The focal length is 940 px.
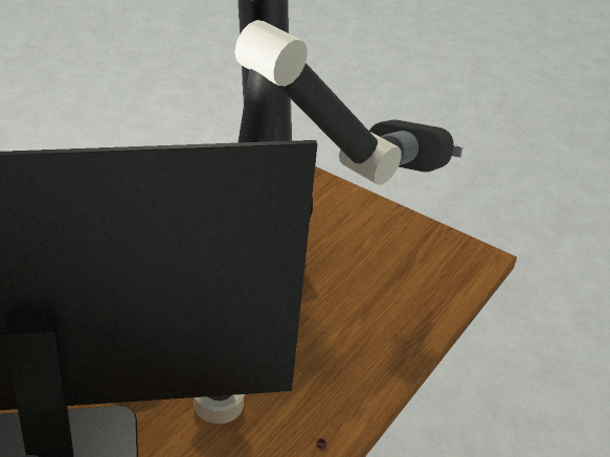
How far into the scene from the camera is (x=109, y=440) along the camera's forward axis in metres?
1.248

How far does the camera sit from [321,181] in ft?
5.721

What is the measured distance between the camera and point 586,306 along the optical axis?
2.627 m

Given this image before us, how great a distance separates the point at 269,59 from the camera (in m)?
0.988

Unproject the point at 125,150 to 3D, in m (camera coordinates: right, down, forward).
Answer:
(-0.177, -0.077, 0.922)

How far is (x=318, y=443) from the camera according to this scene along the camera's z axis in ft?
4.194

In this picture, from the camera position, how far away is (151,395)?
116.0 centimetres

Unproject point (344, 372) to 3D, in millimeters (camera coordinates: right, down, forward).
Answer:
(58, 211, 1389)

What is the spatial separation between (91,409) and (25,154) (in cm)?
49.9

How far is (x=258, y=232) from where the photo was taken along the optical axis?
3.339ft

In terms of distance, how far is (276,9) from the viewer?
4.325ft

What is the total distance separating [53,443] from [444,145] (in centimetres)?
64.1

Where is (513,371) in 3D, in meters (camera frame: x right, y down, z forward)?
(0.523, 0.361, 2.420)

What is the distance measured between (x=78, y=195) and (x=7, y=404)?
335 mm

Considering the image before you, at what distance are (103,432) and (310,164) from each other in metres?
0.524

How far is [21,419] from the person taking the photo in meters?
1.111
